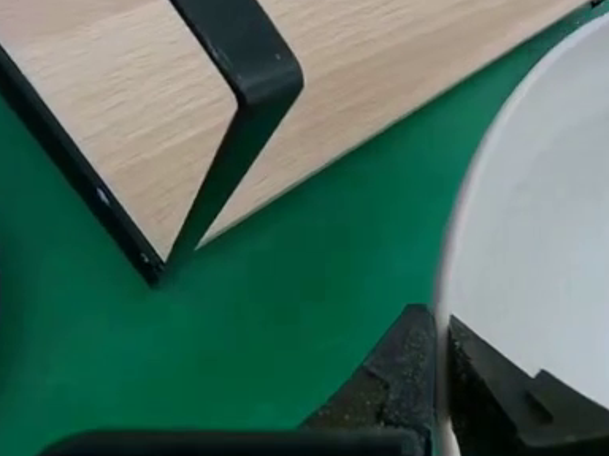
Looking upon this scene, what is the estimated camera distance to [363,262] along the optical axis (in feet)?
0.87

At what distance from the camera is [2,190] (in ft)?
0.74

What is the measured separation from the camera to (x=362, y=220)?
10.74 inches

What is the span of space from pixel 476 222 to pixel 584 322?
49 millimetres

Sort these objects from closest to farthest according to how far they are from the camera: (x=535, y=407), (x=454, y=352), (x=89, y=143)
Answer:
(x=535, y=407) → (x=454, y=352) → (x=89, y=143)

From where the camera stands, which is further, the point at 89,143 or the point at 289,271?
the point at 289,271

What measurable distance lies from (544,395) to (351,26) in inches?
9.05

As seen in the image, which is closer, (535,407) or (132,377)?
(535,407)

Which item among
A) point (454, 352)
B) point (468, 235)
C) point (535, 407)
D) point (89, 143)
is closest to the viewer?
point (535, 407)

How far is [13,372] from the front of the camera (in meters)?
0.21

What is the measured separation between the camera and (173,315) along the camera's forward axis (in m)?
0.23

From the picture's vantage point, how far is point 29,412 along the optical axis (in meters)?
0.21

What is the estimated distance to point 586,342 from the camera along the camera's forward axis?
0.14 meters

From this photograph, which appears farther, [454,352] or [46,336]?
[46,336]

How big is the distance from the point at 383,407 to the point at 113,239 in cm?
18.9

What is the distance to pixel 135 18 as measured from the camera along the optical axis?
22.1 cm

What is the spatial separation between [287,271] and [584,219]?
14.6 cm

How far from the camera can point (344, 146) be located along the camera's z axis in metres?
0.24

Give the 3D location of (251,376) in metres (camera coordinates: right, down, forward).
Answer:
(-0.023, 0.066, 0.233)

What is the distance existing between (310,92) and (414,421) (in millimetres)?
198

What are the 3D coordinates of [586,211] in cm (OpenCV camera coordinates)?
(8.2, -0.5, 14.0)

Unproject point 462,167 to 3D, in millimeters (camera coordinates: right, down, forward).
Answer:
(97, -37, 304)

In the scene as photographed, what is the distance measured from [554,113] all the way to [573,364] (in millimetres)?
70
